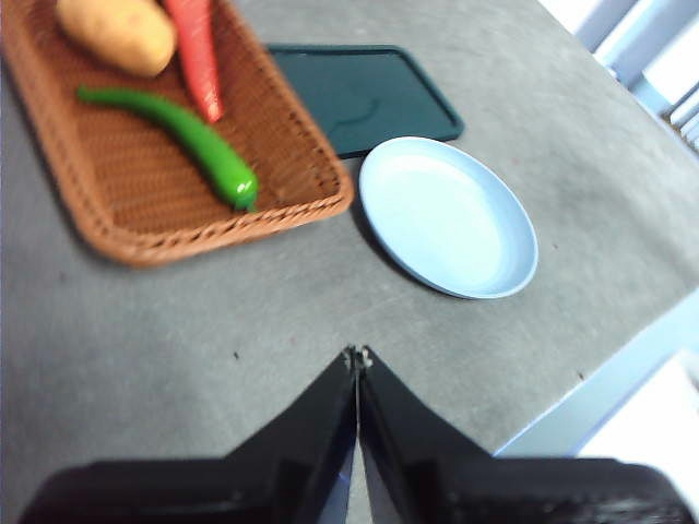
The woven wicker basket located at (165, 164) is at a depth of 394 mm.
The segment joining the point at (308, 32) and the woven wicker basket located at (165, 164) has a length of 307 mm.
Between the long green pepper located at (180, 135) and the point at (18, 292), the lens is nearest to the point at (18, 292).
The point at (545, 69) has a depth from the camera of 842 mm.
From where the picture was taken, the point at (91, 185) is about 308 mm away.
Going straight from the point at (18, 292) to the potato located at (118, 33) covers 210 mm.
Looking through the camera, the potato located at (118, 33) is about 382 mm away.
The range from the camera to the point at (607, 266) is 589 mm.
